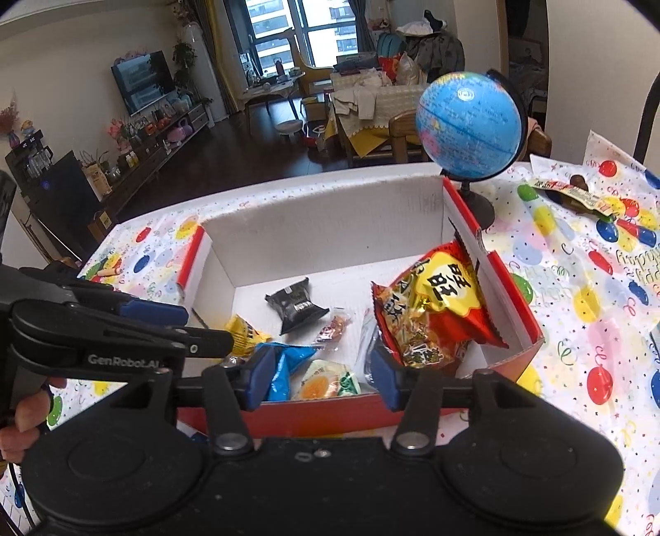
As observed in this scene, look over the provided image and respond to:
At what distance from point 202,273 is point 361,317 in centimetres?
17.7

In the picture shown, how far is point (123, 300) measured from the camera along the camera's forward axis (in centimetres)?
19.3

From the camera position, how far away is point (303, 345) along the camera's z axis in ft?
1.046

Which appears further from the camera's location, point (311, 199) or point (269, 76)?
point (269, 76)

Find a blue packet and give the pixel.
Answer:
[284,371]

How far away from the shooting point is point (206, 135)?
3700mm

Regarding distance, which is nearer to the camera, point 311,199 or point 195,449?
point 195,449

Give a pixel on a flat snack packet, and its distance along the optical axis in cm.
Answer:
[577,194], 35.3 cm

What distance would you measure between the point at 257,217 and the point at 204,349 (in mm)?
193

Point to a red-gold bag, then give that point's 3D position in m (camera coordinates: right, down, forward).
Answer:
[437, 313], at (0.072, 0.021, 0.186)

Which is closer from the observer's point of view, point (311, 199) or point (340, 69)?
point (311, 199)

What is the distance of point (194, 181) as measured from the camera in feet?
8.511

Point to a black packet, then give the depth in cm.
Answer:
(295, 306), 31.9 cm

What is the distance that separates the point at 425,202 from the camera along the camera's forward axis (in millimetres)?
321

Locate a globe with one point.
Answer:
(466, 124)

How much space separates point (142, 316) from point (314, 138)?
8.192ft

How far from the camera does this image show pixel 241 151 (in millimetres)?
2866

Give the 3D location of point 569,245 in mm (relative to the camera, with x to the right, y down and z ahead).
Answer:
(322, -46, 306)

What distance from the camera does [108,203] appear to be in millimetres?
2100

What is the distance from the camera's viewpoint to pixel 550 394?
8.60 inches

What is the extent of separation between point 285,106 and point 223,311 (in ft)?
13.712

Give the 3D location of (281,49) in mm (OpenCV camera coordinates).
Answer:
(-649, -3550, 3712)

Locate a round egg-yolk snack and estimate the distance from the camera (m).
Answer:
(325, 382), 0.248 m
